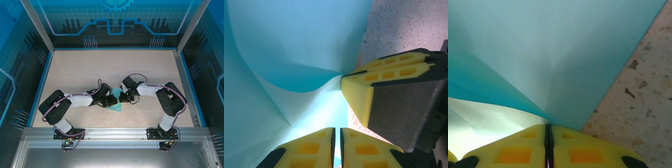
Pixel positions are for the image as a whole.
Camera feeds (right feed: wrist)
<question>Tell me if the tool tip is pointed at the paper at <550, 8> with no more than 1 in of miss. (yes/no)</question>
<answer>no</answer>
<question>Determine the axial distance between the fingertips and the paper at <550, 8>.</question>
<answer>About 5 mm, forward only.</answer>
